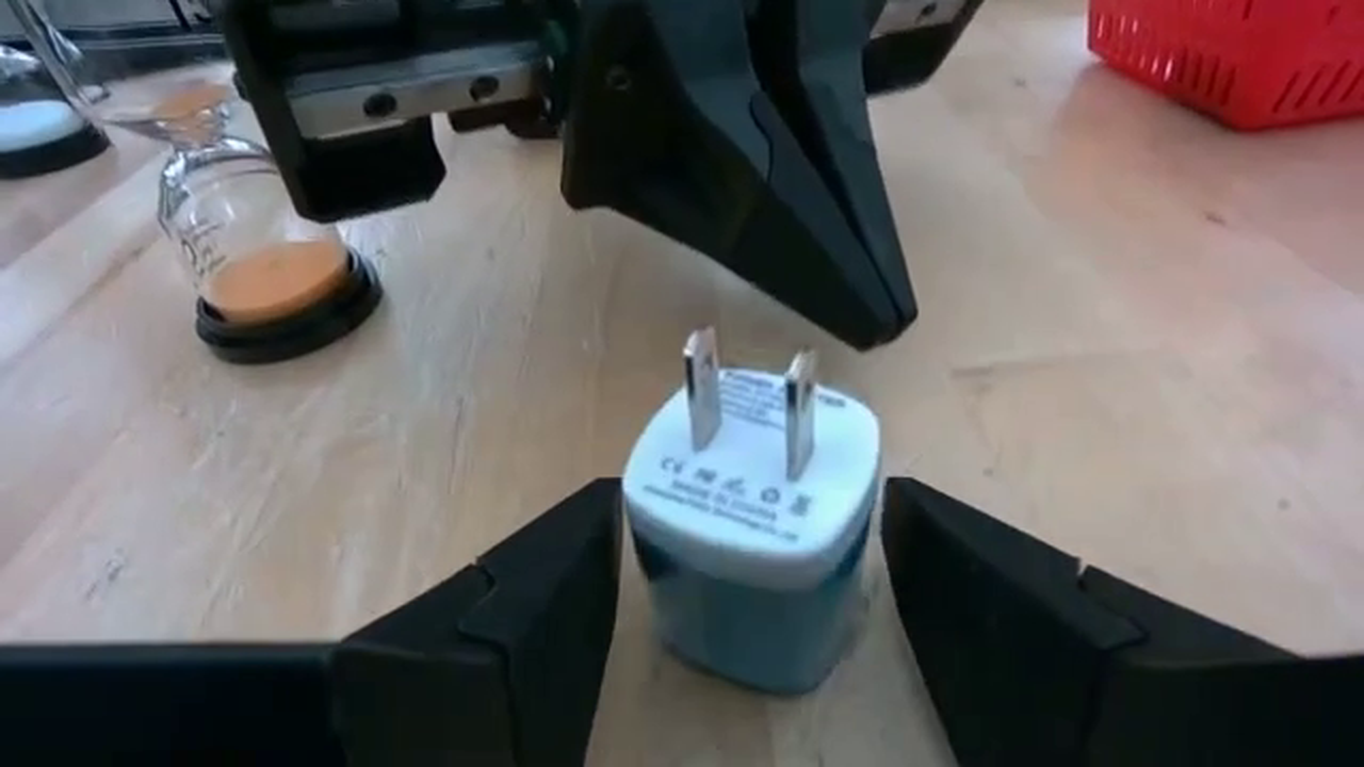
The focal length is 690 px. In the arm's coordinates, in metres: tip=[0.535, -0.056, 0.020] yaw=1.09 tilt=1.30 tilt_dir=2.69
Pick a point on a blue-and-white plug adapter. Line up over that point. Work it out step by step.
Blue-and-white plug adapter: pixel (749, 523)
Where the gripper would land: (753, 505)
Gap right in the image ≈ -0.002 m
Gap up in the image ≈ -0.022 m
Image right, in the arm's axes = (cos(yaw), sin(yaw)) = (cos(1.09), sin(1.09)) = (0.462, 0.887)
Image up, in the arm's axes = (-sin(yaw), cos(yaw)) = (-0.887, 0.462)
Move = gap right × image right + gap up × image up = -0.002 × (0.462, 0.887) + (-0.022) × (-0.887, 0.462) = (0.019, -0.012) m
New position = tip + move = (0.535, -0.056) + (0.019, -0.012) = (0.554, -0.068) m
Length of the move = √(0.019² + (-0.012)²) = 0.022 m
Lined up already (within 0.02 m)? 0.022 ≥ 0.02, so no
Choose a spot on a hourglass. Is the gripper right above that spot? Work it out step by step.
Hourglass: pixel (256, 254)
Where the gripper would land: (753, 505)
Gap right in the image ≈ -0.118 m
Gap up in the image ≈ 0.081 m
Image right, in the arm's axes = (cos(yaw), sin(yaw)) = (cos(1.09), sin(1.09)) = (0.462, 0.887)
Image up, in the arm's axes = (-sin(yaw), cos(yaw)) = (-0.887, 0.462)
Move = gap right × image right + gap up × image up = -0.118 × (0.462, 0.887) + 0.081 × (-0.887, 0.462) = (-0.126, -0.067) m
New position = tip + move = (0.535, -0.056) + (-0.126, -0.067) = (0.409, -0.123) m
Length of the move = √((-0.126)² + (-0.067)²) = 0.143 m
Lined up (within 0.02 m)? 0.143 ≥ 0.02, so no
